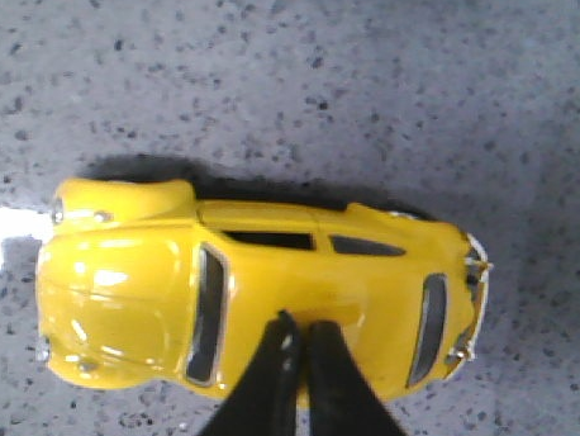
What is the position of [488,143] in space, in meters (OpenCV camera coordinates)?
(0.055, -0.021, 0.171)

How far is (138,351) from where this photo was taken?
0.132m

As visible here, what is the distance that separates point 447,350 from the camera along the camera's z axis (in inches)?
5.64

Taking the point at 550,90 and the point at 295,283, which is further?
the point at 550,90

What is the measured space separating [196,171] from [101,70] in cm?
3.3

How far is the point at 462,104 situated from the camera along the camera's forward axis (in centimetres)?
16.7

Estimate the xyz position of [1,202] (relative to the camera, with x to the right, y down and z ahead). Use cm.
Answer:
(-6.9, -0.4, 15.1)

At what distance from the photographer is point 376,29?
6.28 inches

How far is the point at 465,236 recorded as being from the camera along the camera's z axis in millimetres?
149

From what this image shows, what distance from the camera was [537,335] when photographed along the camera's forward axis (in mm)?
184

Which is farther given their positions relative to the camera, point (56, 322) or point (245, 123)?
point (245, 123)

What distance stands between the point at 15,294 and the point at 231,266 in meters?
0.064

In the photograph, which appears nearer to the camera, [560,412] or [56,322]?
[56,322]

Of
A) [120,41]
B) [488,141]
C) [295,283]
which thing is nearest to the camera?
[295,283]

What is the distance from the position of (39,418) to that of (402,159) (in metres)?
0.116

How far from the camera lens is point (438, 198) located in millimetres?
171

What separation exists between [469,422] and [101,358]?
0.362 feet

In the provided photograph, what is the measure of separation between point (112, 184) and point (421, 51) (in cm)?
8.7

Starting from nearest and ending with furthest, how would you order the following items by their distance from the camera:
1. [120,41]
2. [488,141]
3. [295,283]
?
[295,283] → [120,41] → [488,141]

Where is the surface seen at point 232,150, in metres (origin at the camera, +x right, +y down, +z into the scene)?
(-0.015, -0.017, 0.159)

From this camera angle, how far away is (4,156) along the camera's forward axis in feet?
0.490

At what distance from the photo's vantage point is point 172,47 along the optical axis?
0.497 ft

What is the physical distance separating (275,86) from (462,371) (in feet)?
0.322
